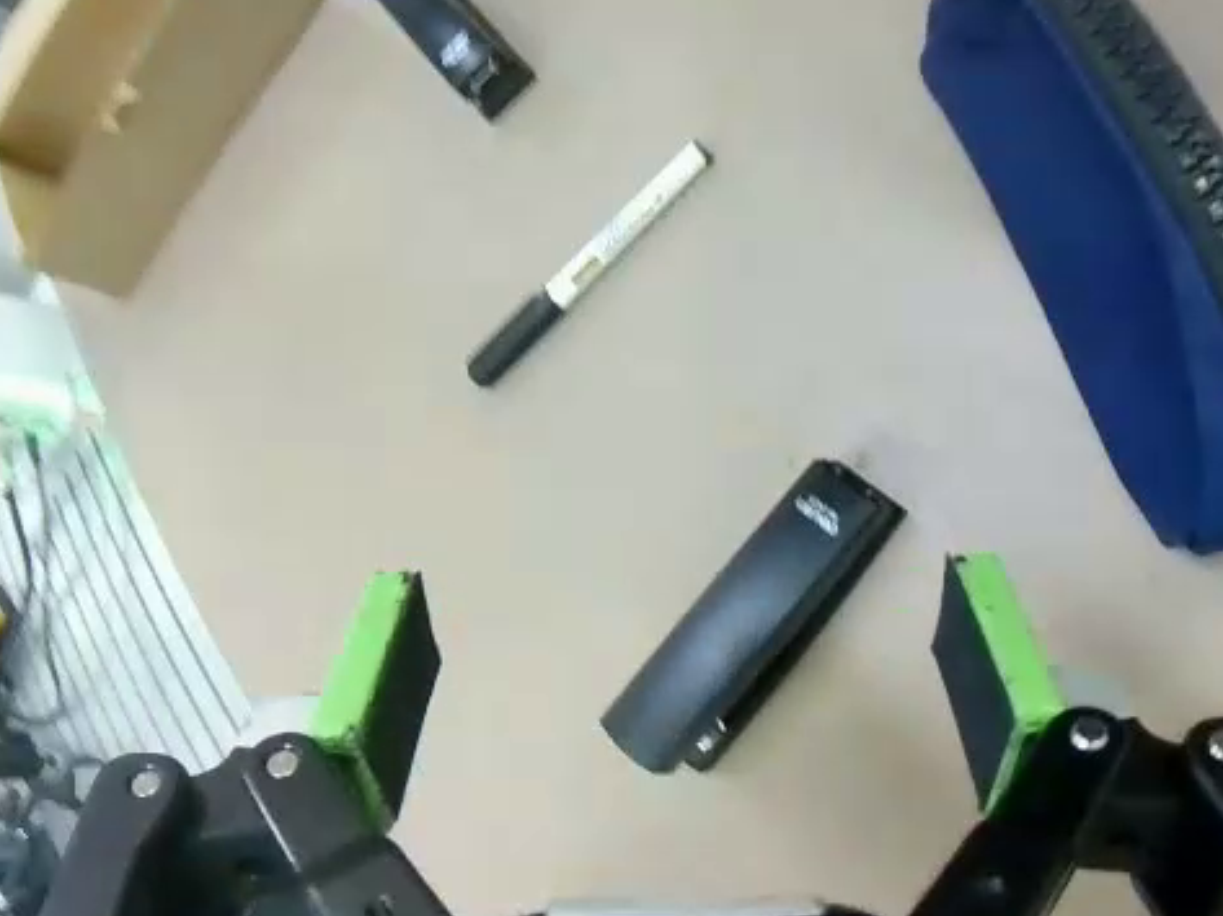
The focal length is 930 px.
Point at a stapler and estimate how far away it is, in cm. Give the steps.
Location: (748, 614)
Opposite edges: (638, 765), (868, 482)
Apparent size = √((868 - 638)² + (765 - 482)²) = 365 px
Physical size ≈ 11.7 cm
Distance = focal length · physical size / apparent size = 930 · 11.7 / 365 = 29.8 cm
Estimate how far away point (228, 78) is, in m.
0.51
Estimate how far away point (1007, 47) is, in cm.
27.9
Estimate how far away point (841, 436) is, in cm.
32.2
